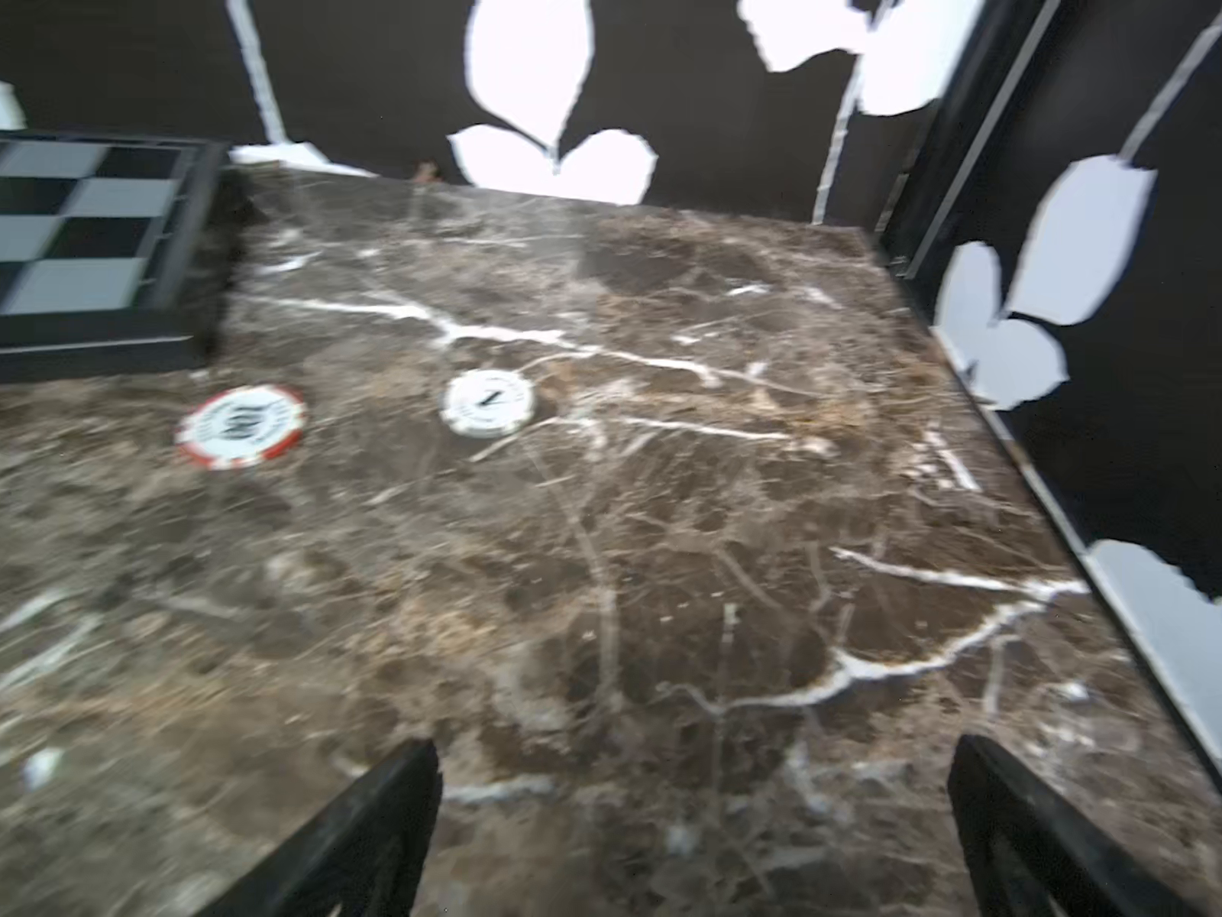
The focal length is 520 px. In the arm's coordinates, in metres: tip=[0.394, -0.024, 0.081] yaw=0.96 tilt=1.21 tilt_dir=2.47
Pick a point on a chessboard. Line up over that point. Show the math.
Chessboard: at (95, 269)
Spot straight below the gripper: (649, 835)
Offset right in the picture ≈ -0.230 m
Offset up in the picture ≈ 0.160 m
Picture right, in the arm's axes = (cos(yaw), sin(yaw)) = (cos(0.96), sin(0.96)) = (0.574, 0.819)
Picture up, in the arm's axes = (-sin(yaw), cos(yaw)) = (-0.819, 0.574)
Move = offset right × picture right + offset up × picture up = -0.230 × (0.574, 0.819) + 0.160 × (-0.819, 0.574) = (-0.263, -0.097) m
Goal = tip + move = (0.394, -0.024) + (-0.263, -0.097) = (0.131, -0.121) m
Distance to move = √((-0.263)² + (-0.097)²) = 0.280 m
Already lined up (within 0.02 m)? 0.280 ≥ 0.02, so no
